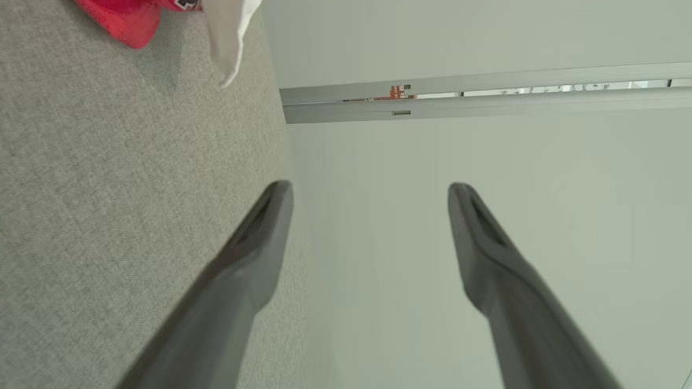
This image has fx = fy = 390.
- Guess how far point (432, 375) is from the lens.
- ~1.084 m.
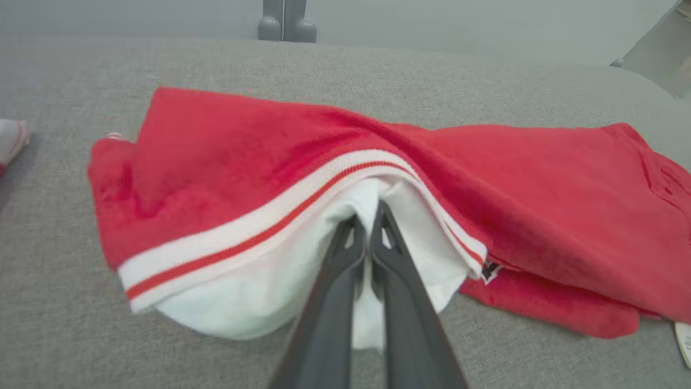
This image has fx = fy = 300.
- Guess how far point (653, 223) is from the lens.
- ~0.217 m.
